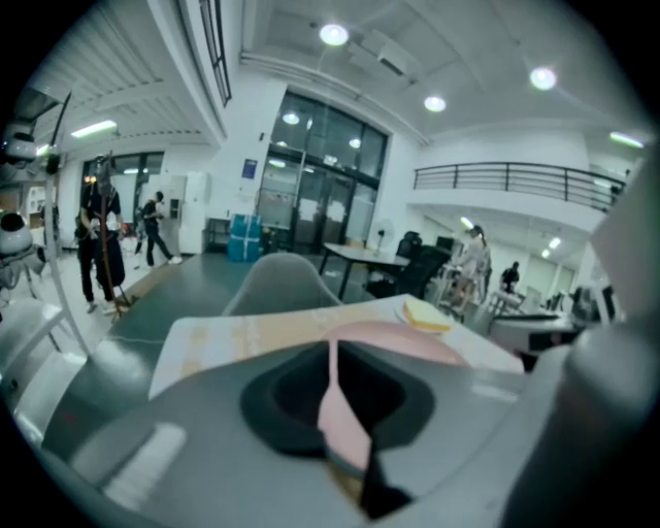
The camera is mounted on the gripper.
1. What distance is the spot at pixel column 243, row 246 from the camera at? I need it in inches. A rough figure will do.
105 in
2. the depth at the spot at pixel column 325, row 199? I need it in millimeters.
4097 mm
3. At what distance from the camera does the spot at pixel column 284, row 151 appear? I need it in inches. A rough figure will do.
127 in
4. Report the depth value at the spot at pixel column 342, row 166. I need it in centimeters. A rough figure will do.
396 cm
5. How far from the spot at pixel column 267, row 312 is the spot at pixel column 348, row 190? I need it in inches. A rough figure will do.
177 in
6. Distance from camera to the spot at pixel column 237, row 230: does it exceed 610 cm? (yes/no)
No
